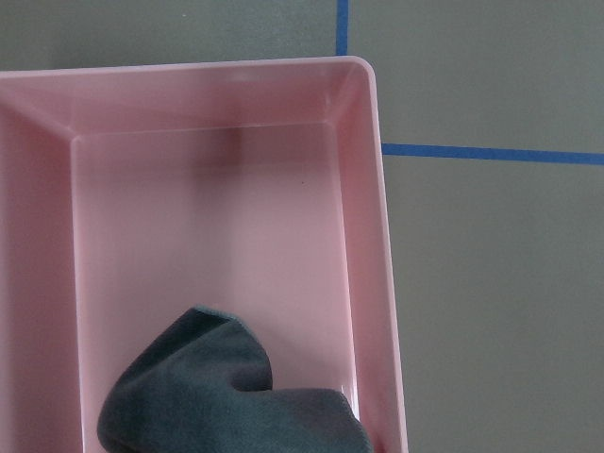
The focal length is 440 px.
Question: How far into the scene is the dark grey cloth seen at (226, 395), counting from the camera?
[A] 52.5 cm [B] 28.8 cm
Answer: B

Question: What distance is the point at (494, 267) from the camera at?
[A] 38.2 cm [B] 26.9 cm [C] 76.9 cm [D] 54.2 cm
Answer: A

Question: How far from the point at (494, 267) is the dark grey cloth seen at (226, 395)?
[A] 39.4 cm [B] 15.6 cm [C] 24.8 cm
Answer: C

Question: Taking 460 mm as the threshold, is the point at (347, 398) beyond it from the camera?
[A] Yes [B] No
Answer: B

